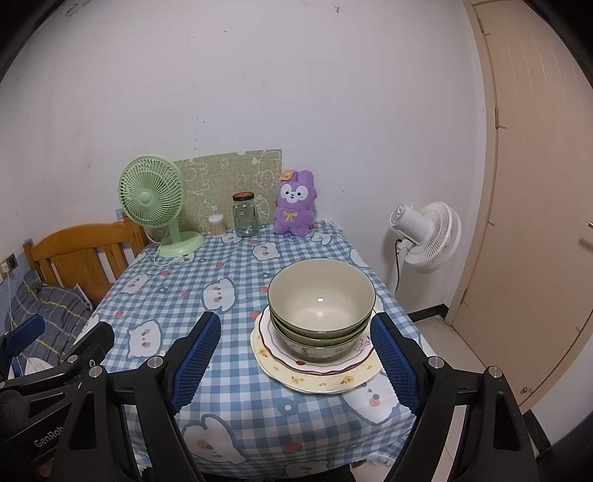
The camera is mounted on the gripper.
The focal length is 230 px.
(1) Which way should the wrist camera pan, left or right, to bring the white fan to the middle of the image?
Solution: right
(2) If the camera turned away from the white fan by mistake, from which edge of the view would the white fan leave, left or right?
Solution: right
